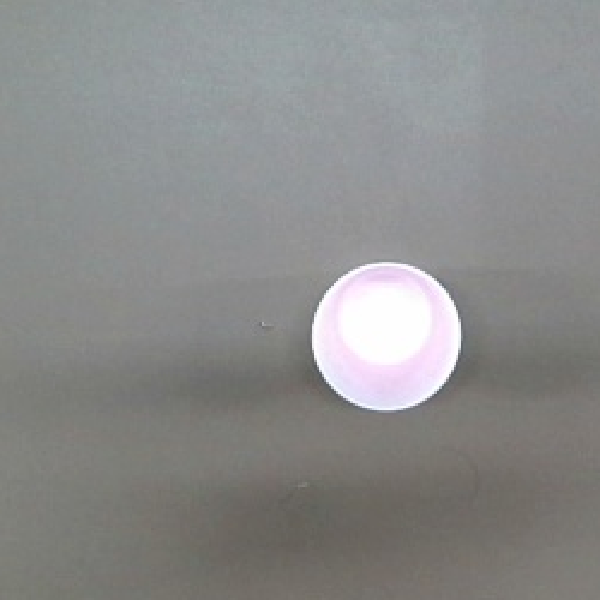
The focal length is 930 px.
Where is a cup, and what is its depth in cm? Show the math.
Location: (390, 337)
Opposite edges: (310, 337), (462, 337)
Apparent span = 462 - 310 = 152 px
Real span ≈ 8.5 cm
Depth = focal length * real span / apparent span = 930 * 8.5 / 152 = 52.0 cm
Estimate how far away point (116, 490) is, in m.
0.57
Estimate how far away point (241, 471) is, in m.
0.57
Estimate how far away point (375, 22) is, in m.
0.53
